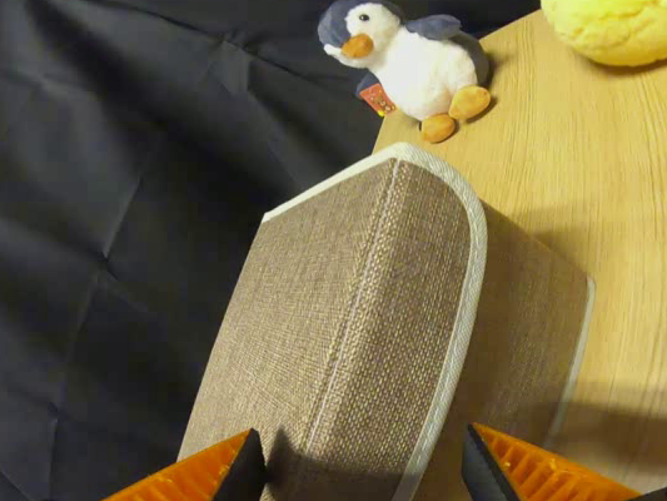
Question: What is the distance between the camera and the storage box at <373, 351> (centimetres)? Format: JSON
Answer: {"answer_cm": 13.9}

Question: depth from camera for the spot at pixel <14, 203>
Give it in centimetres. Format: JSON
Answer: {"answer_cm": 72.7}

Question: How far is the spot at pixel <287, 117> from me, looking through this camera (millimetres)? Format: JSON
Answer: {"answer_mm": 922}

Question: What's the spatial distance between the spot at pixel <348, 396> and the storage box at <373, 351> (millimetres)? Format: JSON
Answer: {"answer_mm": 20}

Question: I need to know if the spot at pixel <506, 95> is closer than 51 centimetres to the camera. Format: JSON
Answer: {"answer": true}

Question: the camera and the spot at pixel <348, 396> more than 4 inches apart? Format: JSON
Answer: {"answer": true}

